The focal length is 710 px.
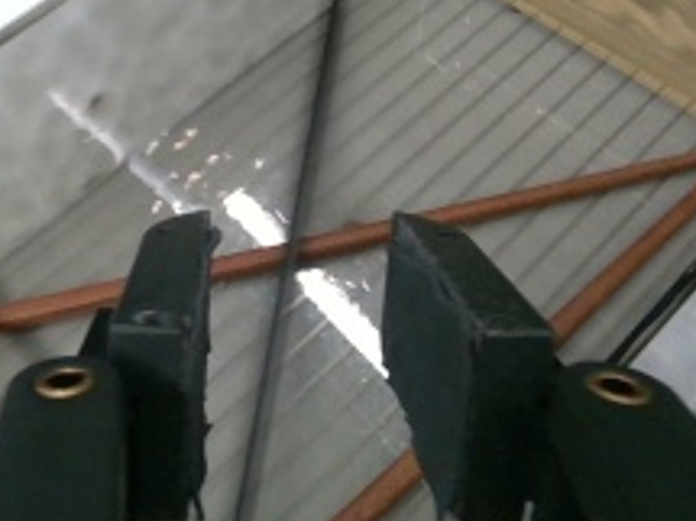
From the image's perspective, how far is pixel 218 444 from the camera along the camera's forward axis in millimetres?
194

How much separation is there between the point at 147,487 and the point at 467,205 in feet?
0.555

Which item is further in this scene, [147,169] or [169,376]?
[147,169]

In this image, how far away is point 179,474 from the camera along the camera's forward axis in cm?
7.2

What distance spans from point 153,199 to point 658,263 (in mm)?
155

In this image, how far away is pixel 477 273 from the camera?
0.286ft

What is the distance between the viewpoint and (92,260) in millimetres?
218

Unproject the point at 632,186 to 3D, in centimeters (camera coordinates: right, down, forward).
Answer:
(8.7, -2.4, 23.5)

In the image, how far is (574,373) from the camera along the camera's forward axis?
0.246 feet

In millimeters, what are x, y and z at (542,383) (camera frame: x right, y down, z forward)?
(19, 12, 76)

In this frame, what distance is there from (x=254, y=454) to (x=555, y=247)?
0.108 metres

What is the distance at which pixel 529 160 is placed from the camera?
23.9cm

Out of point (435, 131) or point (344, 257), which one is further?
point (435, 131)

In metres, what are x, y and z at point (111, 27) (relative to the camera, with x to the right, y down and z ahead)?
(-0.068, -0.067, 0.192)

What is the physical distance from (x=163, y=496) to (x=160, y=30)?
170mm

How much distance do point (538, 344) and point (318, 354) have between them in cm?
13.6

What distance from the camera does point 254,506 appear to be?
0.187m

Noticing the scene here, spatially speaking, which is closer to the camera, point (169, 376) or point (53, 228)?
point (169, 376)

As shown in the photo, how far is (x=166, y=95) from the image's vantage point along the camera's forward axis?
22.9 cm

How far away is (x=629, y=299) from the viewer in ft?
0.712

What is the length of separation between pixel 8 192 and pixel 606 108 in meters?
0.197

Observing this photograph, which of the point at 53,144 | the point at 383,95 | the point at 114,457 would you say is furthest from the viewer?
the point at 383,95

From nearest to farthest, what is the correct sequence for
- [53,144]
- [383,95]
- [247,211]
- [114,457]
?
[114,457]
[53,144]
[247,211]
[383,95]
